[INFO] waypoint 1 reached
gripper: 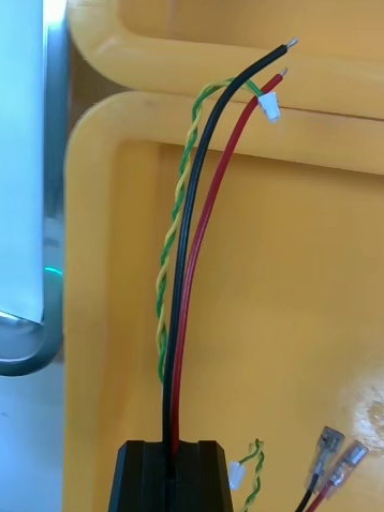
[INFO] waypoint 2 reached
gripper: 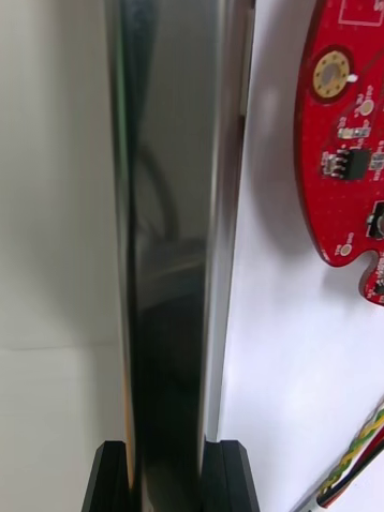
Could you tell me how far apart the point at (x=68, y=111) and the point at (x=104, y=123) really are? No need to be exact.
8 millimeters
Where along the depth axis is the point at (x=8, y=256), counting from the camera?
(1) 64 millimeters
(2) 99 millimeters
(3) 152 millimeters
2
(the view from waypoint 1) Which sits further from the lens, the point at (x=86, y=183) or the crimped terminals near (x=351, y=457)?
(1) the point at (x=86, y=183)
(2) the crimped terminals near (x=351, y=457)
2
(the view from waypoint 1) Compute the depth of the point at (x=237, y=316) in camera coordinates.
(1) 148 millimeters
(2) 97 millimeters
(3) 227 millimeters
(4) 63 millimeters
3
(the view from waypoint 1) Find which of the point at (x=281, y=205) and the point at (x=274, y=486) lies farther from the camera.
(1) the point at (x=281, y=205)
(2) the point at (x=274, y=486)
2
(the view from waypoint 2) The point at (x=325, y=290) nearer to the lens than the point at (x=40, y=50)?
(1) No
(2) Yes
1
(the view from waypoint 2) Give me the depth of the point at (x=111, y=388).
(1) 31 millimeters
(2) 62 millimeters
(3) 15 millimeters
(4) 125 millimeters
4
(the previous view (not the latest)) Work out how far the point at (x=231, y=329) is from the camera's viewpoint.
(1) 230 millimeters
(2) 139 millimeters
1
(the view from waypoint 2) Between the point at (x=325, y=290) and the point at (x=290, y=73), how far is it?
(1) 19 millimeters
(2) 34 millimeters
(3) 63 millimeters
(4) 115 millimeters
3
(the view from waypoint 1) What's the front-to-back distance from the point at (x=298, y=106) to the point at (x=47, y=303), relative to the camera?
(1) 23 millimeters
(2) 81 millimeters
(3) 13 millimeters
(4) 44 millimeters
2
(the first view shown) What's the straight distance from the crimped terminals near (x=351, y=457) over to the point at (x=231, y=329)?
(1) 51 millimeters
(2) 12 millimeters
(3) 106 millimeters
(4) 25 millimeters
3
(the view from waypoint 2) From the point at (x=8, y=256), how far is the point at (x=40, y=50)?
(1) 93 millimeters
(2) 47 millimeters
2
